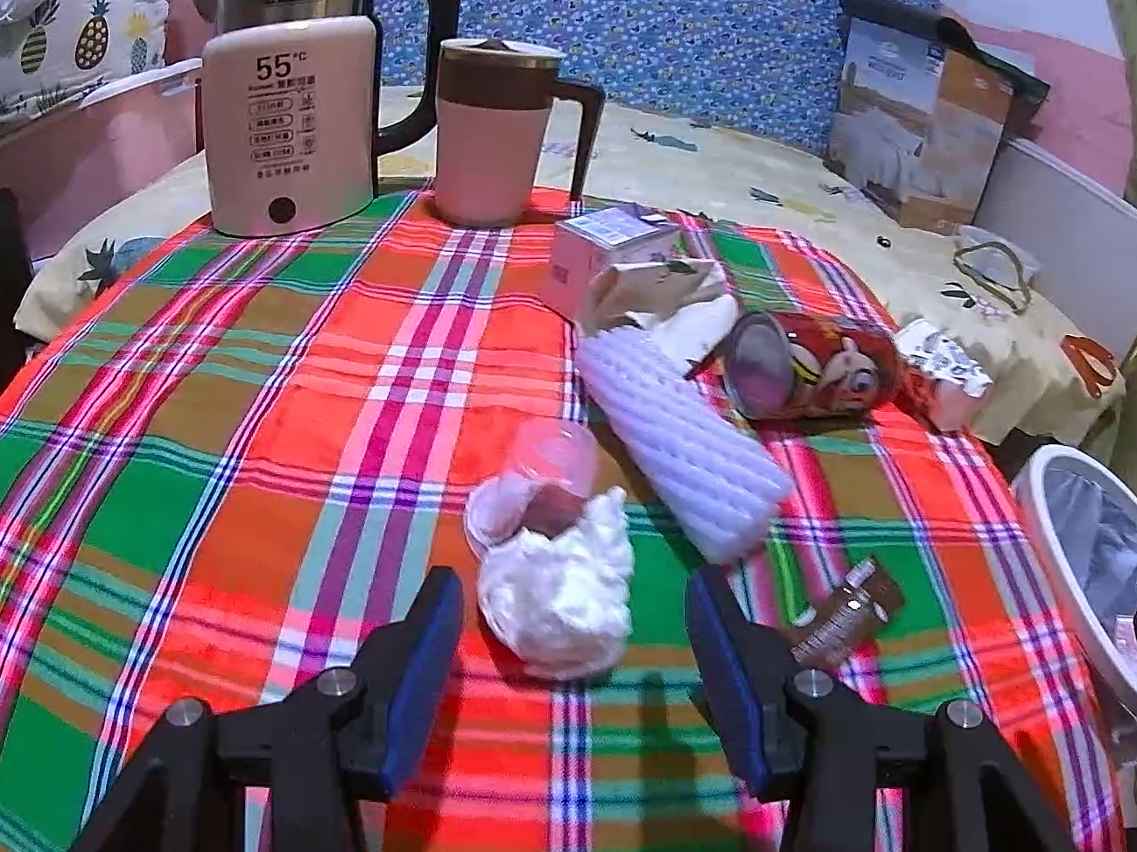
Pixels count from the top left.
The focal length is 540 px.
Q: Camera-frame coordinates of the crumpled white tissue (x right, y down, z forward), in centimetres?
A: -0.3, 3.8, 13.1
